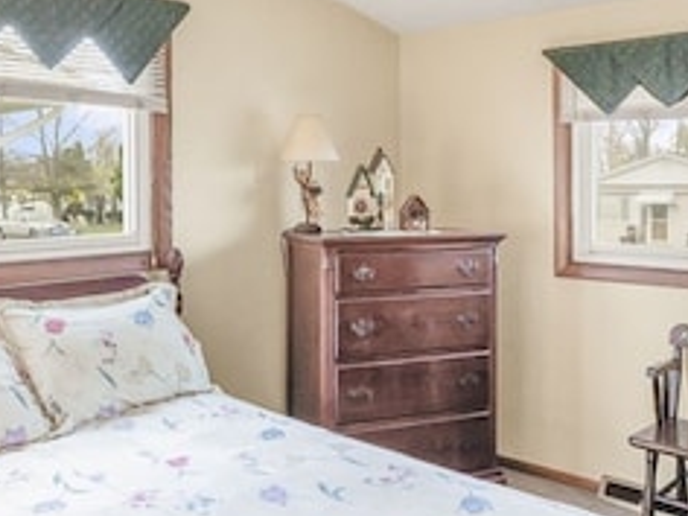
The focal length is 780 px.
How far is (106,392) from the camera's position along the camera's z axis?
242 centimetres

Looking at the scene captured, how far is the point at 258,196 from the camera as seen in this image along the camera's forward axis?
3.41 metres

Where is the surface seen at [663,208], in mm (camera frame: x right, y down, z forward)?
(1387, -236, 3396)

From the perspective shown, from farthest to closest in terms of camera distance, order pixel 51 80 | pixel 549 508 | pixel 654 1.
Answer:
pixel 654 1 > pixel 51 80 > pixel 549 508

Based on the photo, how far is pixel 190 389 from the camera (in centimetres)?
264

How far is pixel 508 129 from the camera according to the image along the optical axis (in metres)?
3.73

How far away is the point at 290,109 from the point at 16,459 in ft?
6.39

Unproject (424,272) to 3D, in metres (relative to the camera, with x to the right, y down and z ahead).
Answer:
(0.34, 0.04, 3.32)

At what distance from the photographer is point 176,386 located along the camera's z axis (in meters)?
2.59

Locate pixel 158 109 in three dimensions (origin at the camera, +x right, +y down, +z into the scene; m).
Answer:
(-0.73, -0.60, 3.00)

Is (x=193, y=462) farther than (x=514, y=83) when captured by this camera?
No

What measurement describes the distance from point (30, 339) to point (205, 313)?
0.96 metres

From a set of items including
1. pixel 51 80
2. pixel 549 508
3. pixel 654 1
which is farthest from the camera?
pixel 654 1

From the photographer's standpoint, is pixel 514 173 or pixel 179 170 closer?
pixel 179 170

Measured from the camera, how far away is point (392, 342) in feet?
10.8

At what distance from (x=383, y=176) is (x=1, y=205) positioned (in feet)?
5.51

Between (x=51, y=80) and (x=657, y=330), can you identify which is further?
(x=657, y=330)

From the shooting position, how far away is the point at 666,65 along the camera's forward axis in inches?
124

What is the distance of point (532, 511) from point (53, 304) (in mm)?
1631

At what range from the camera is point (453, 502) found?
1.90 meters

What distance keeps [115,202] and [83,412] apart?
934mm

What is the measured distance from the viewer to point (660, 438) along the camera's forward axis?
3.01m

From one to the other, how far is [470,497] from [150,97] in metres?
1.90
